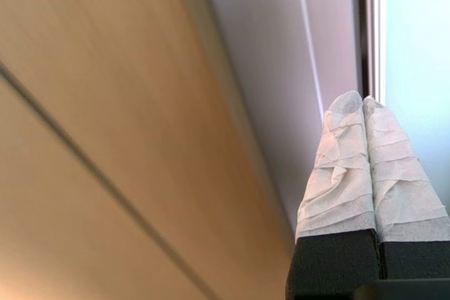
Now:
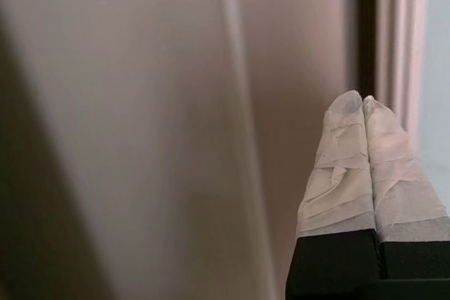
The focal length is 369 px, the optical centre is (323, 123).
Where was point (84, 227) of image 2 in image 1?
out of view
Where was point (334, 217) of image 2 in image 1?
moved
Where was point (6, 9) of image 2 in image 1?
out of view
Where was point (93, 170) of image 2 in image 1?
out of view
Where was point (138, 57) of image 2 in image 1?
out of view
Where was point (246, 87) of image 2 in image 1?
out of view
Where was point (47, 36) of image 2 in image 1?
out of view
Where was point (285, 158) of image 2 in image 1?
out of view
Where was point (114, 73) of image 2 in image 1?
out of view
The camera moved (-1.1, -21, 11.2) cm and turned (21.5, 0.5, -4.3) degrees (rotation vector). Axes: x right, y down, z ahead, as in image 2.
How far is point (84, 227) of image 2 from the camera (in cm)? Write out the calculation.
In image 1: out of view, so can't triangulate
Estimated depth ≈ 20.3 cm
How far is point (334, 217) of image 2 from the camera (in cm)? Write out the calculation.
In image 1: it moved, so can't triangulate
Estimated depth ≈ 8.9 cm
